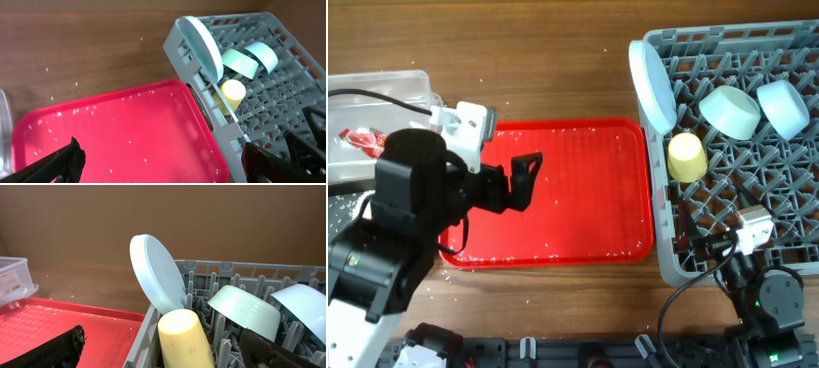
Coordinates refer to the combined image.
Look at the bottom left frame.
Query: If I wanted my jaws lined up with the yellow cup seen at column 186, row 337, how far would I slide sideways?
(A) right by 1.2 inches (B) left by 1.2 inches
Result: A
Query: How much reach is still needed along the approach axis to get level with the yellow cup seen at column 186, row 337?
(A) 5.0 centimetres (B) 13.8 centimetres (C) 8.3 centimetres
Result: C
